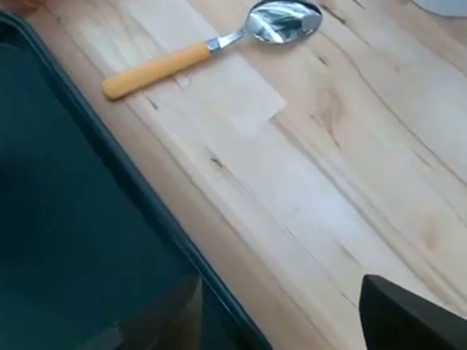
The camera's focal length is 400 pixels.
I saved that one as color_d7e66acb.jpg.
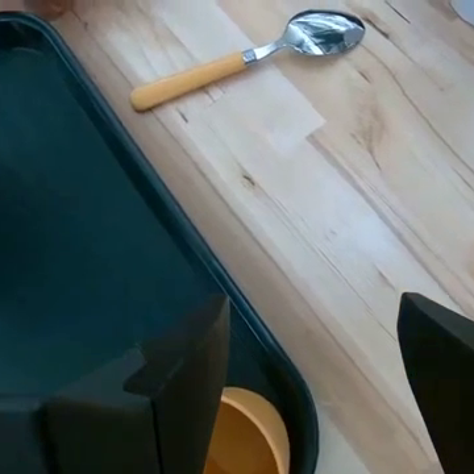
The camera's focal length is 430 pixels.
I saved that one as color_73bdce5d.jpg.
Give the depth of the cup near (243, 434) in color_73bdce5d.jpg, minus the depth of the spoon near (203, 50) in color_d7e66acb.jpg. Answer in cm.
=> -5.8
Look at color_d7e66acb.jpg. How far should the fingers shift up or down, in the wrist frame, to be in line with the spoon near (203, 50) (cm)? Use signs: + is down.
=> -7.4
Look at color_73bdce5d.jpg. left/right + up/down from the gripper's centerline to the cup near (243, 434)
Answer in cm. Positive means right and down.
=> (-2.9, +15.9)
